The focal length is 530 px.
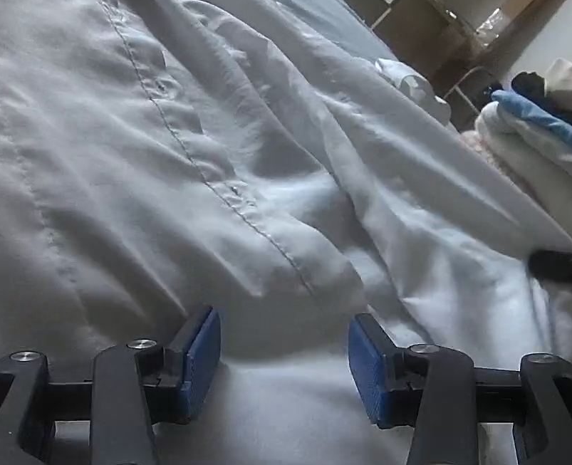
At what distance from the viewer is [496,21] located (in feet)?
6.056

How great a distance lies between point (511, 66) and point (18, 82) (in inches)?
79.88

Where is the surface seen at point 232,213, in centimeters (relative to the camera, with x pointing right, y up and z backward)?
(-2.0, 0.7, -20.2)

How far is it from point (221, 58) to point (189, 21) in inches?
1.34

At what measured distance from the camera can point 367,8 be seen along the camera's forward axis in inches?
71.38

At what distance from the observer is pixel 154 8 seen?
286 millimetres

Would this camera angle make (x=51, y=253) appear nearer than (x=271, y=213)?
Yes

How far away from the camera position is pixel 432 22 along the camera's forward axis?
1839mm

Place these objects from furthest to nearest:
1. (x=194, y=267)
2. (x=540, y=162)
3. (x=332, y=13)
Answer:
(x=332, y=13) > (x=540, y=162) > (x=194, y=267)

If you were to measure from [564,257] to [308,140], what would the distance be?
0.542 ft

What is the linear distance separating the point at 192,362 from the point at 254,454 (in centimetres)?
3.8

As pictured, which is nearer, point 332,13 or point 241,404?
point 241,404

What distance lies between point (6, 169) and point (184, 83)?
13.3 centimetres

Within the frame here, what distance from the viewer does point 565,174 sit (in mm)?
453

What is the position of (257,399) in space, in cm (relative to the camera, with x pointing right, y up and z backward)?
(-0.8, -4.7, -14.6)

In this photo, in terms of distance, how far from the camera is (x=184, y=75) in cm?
25.7

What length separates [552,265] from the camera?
0.932 ft

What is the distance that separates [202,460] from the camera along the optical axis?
0.119 m

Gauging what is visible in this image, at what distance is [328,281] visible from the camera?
0.198 meters

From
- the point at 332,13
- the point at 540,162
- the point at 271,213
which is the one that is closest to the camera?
the point at 271,213

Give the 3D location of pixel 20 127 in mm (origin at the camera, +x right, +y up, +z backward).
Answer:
(-84, 32, -152)

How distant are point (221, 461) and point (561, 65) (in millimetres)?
487

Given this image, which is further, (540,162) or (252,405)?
(540,162)
